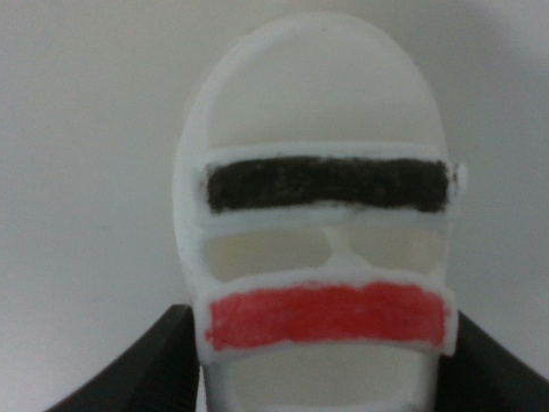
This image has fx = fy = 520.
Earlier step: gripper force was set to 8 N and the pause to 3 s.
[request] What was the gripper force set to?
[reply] The gripper force was set to 8 N.
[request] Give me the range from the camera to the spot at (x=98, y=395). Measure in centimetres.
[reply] 7.8 cm
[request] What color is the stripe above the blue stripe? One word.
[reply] Black; the lower stripe is red, not blue.
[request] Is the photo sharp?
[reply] No, it's a bit blurry.
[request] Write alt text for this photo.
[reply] A white sandal-shaped object with one black and one red stripe, held over a pale surface.
